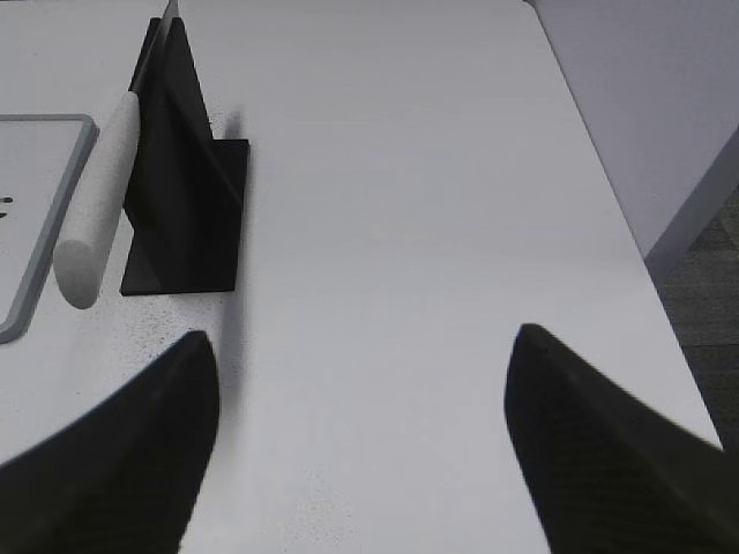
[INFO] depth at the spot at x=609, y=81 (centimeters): 47
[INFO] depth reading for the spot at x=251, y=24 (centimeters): 59
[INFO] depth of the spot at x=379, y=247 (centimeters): 42
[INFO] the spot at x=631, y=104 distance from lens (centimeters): 43
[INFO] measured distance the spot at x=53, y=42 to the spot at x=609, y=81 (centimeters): 52
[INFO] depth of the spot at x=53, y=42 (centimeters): 56
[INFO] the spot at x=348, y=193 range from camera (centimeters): 45
